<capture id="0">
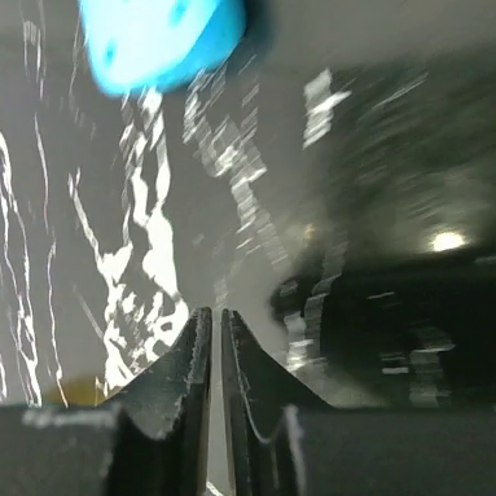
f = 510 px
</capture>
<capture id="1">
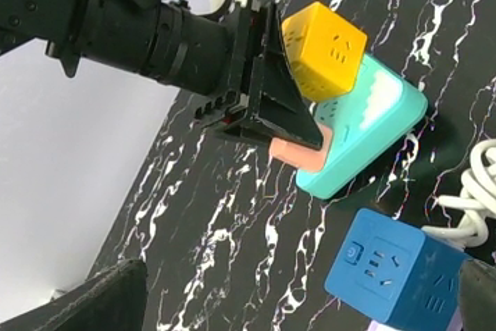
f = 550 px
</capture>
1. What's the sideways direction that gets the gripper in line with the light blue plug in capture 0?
left
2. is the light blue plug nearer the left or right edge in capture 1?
right
